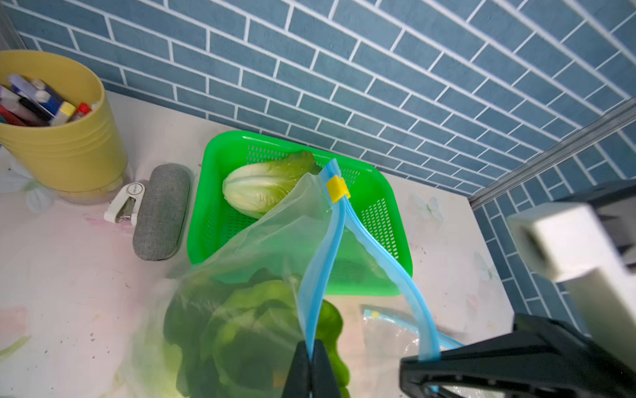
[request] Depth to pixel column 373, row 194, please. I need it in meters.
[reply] From the lens, pixel column 373, row 194 is about 0.497 meters away.
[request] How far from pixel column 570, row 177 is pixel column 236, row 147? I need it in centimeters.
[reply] Measured in 3D, the distance from pixel column 236, row 147 to pixel column 570, row 177 is 82.5 centimeters.
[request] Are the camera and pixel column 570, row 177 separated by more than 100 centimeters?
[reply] no
